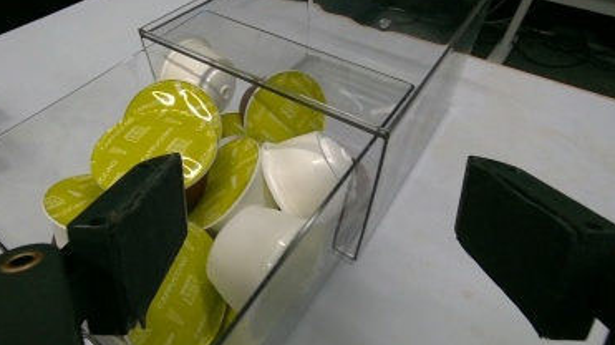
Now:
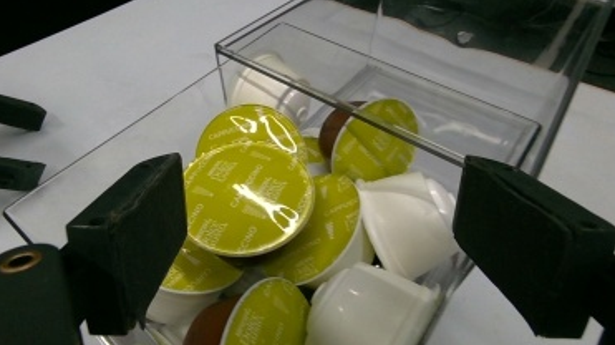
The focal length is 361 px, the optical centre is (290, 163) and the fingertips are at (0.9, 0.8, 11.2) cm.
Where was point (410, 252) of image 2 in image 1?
[303, 197]
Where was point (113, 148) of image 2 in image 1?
[41, 123]
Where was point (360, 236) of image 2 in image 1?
[261, 185]
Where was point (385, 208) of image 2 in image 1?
[283, 161]
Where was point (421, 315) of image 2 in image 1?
[290, 235]
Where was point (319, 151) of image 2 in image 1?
[239, 123]
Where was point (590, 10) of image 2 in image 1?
out of view
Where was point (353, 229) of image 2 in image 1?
[250, 178]
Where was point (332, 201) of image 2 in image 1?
[239, 159]
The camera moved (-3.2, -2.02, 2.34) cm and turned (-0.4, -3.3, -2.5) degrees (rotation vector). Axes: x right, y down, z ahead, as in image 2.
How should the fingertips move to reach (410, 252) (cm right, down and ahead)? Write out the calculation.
Same point in image 1: (303, 197)
Lens distortion: small
Without the rotation = (303, 197) rotated by (0.4, 3.3, 2.5) degrees = (322, 196)
Disparity in x = 322 − 410 = -88 px
Pixels from centre = 322 − 290 = 32 px
Depth = (focal length × move right − pixels from centre × move ahead) ÷ disparity = (361 × (-3.2) − 32 × 2.34) ÷ (-88) = (-1155.2 − 74.88) ÷ (-88) = -1230.08 ÷ (-88) = 14.0 cm
Right of the camera = (x − centre x) × depth ÷ focal length = (410 − 290) × 14.0 ÷ 361 = 4.7 cm
Down from the camera = (y − centre y) × depth ÷ focal length = (252 − 163) × 14.0 ÷ 361 = 3.5 cm
Offset = (right, down, depth) − fingertips = (4.7, 3.5, 14.0) − (0.9, 0.8, 11.2) = (3.8, 2.7, 2.8) cm
Between the fingers? no
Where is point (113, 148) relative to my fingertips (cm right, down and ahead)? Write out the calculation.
Same point in image 1: (41, 123)
Lens distortion: small
Without the rotation = (41, 123) rotated by (0.4, 3.3, 2.5) degrees = (72, 112)
Disparity in x = 72 − 113 = -41 px
Pixels from centre = 72 − 290 = -218 px
Depth = (focal length × move right − pixels from centre × move ahead) ÷ disparity = (361 × (-3.2) − (-218) × 2.34) ÷ (-41) = (-1155.2 − (-510.12)) ÷ (-41) = -645.08 ÷ (-41) = 15.7 cm
Right of the camera = (x − centre x) × depth ÷ focal length = (113 − 290) × 15.7 ÷ 361 = -7.7 cm
Down from the camera = (y − centre y) × depth ÷ focal length = (148 − 163) × 15.7 ÷ 361 = -0.7 cm
Offset = (right, down, depth) − fingertips = (-7.7, -0.7, 15.7) − (0.9, 0.8, 11.2) = (-8.6, -1.5, 4.5) cm
Between the fingers? no
